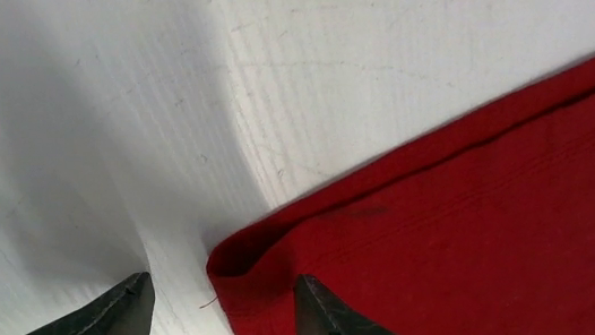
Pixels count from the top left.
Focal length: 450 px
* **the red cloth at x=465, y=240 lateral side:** right
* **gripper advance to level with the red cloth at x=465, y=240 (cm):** 3.0
